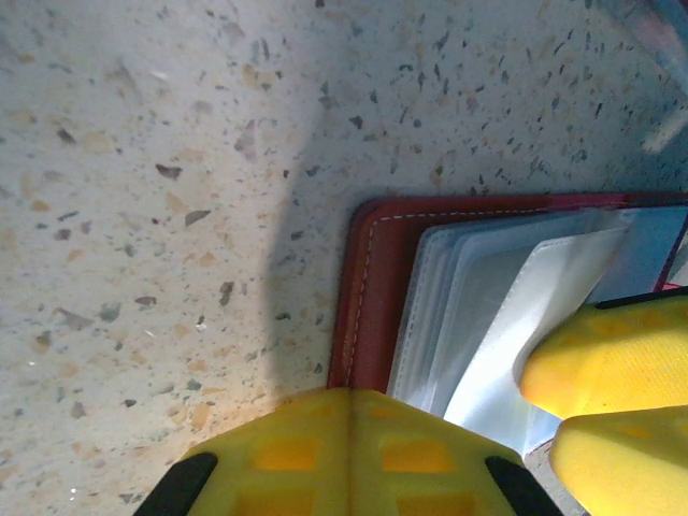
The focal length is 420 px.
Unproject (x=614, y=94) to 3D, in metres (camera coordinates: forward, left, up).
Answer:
(0.109, -0.071, 0.043)

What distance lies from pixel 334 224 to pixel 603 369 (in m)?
0.10

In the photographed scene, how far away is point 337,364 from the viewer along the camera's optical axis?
3.46 inches

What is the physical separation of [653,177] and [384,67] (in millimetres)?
124

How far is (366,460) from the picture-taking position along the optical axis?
6.1 cm

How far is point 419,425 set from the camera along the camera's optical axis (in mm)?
72

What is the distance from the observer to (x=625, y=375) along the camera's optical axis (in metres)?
0.12

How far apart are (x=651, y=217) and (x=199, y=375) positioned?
15.5 cm

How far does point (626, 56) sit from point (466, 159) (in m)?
0.06

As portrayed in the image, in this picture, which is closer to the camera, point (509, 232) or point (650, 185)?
point (509, 232)

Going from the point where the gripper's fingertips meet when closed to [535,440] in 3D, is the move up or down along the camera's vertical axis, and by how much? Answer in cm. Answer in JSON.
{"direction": "down", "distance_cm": 3.7}

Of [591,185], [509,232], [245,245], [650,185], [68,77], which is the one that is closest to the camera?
[68,77]

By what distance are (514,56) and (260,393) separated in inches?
3.32

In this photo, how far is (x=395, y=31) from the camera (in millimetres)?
67

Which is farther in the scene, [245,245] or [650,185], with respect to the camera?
[650,185]

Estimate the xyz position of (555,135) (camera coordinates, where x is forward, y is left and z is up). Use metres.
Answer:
(0.102, -0.052, 0.030)

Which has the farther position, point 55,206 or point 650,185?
point 650,185

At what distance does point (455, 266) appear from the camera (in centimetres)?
8.6

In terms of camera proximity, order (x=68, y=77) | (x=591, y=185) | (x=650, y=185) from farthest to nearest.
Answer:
(x=650, y=185) → (x=591, y=185) → (x=68, y=77)

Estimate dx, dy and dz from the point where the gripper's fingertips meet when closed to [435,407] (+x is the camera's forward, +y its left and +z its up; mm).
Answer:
(11, -22, -3)

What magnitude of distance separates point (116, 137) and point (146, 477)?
0.06 metres

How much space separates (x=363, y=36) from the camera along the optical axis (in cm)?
6.5

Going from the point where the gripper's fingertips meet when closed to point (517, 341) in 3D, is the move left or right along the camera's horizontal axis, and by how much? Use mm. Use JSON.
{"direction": "right", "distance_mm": 47}

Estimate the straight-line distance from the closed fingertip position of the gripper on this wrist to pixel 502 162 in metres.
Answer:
0.07

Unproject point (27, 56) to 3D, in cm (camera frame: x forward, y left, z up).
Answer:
(4.4, 3.4, 2.2)

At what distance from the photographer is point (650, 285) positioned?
0.569 feet

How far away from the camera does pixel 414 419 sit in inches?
2.89
